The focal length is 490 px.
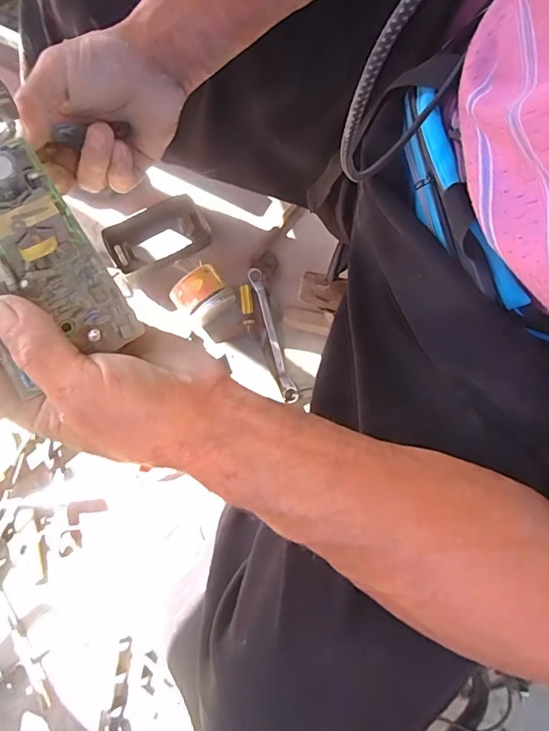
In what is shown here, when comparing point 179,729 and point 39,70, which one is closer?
point 39,70

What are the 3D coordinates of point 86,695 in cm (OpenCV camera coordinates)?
(-27.5, 46.5, 76.0)

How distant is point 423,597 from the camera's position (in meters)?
0.263

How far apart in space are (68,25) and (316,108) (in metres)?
0.223

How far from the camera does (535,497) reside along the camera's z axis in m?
0.297

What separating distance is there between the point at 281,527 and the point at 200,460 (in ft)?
0.178

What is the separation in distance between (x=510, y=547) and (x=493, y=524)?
0.012 meters

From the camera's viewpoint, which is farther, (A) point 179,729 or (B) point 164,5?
(A) point 179,729

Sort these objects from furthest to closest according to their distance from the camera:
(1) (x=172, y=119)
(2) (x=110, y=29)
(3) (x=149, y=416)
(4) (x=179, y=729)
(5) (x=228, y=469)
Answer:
(4) (x=179, y=729) → (1) (x=172, y=119) → (2) (x=110, y=29) → (5) (x=228, y=469) → (3) (x=149, y=416)

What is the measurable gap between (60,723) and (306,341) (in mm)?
658

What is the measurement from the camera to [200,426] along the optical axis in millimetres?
246

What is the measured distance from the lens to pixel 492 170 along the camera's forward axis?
0.282m

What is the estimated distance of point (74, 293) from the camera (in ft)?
0.838

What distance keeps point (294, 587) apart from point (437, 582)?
8.2 centimetres

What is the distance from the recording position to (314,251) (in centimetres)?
81.4

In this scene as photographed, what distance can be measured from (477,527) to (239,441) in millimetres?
128

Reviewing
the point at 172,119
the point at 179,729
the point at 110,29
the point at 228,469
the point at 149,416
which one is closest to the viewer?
the point at 149,416

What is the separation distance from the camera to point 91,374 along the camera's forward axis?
0.711ft

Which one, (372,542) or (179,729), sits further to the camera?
(179,729)

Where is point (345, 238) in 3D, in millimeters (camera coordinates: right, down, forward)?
(75, -142, 519)

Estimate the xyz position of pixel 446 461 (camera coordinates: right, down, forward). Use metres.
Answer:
(0.097, 0.051, 0.296)

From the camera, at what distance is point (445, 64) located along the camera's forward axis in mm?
321

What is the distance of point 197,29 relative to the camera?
0.299 meters
